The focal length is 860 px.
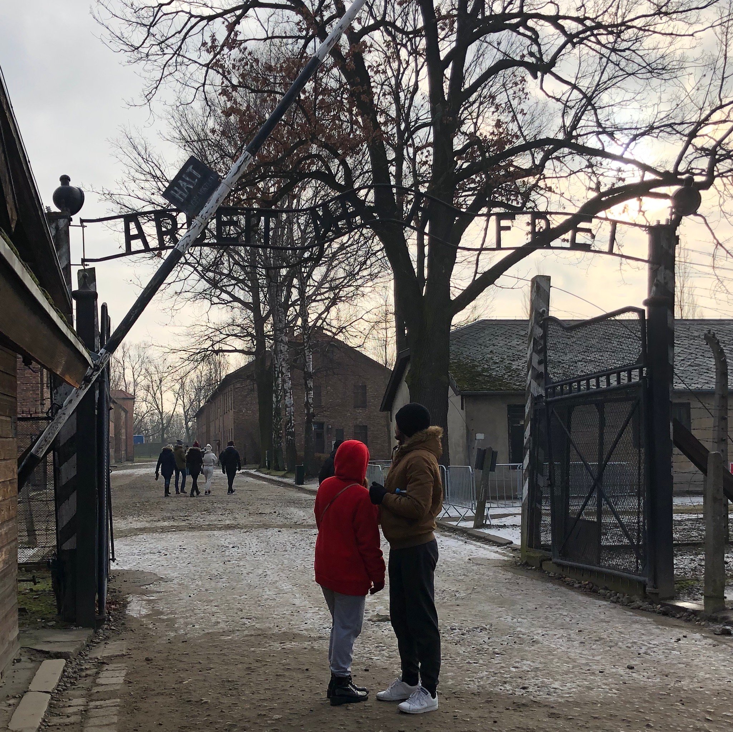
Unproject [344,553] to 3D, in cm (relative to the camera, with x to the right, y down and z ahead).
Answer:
(-14, 119, 546)

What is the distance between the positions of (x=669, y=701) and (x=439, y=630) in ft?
7.67

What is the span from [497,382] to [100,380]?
1997 centimetres

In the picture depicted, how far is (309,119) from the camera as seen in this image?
16.6 meters

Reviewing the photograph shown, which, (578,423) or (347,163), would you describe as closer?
(578,423)

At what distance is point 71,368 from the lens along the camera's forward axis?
584 cm

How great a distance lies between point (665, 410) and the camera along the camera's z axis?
8.90m

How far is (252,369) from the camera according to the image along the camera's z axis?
185ft

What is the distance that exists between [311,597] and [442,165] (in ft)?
38.7

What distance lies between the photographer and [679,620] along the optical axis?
8.09m

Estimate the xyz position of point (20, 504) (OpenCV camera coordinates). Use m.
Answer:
(-4.22, 1.69, 10.45)

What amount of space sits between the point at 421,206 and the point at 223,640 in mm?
9482

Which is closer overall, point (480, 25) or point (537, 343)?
point (537, 343)

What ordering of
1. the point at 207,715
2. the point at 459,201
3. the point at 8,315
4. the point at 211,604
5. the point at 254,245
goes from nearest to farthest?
the point at 8,315, the point at 207,715, the point at 211,604, the point at 254,245, the point at 459,201

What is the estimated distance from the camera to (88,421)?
821cm

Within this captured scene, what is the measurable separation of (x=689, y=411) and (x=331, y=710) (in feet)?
78.2

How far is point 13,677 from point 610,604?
582cm

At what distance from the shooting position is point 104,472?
27.8 ft

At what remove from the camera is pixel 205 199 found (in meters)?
8.49

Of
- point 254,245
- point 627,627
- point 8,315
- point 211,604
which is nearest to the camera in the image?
point 8,315

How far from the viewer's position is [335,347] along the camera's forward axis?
4328cm

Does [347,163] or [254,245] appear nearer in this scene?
[254,245]

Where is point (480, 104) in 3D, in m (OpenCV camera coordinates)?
(2.45, -5.63, 18.39)
